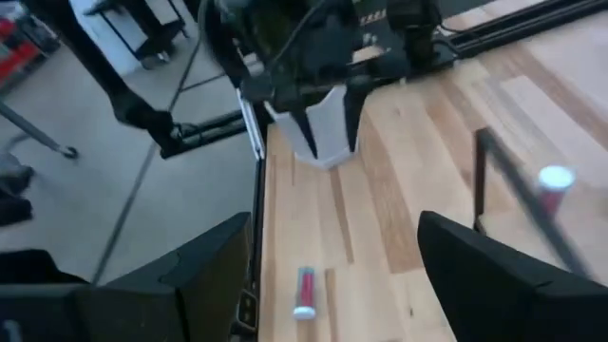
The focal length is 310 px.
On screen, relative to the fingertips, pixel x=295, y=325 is lower.
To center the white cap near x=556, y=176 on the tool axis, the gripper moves 227 mm to the right and 51 mm down.
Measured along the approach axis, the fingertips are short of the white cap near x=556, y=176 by 179 mm.
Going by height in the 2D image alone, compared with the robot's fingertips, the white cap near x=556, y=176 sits higher.
